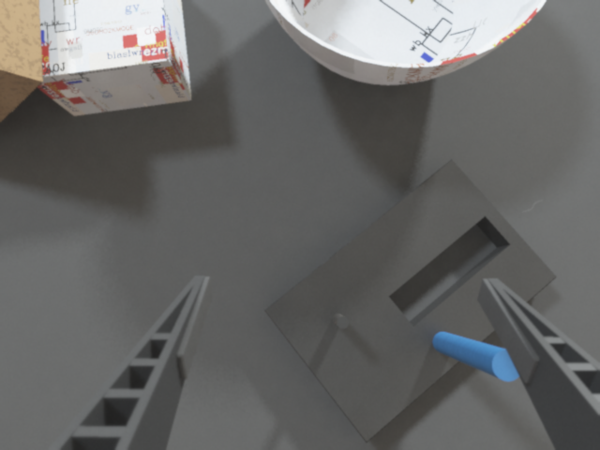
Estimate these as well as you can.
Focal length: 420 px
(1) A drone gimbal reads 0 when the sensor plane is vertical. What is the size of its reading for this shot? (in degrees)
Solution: 81°
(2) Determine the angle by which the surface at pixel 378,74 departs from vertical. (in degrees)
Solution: 14°
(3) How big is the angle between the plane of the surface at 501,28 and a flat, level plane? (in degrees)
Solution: 69°
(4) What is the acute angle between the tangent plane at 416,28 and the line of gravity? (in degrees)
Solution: 90°
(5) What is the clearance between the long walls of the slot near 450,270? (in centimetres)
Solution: 1.7 centimeters
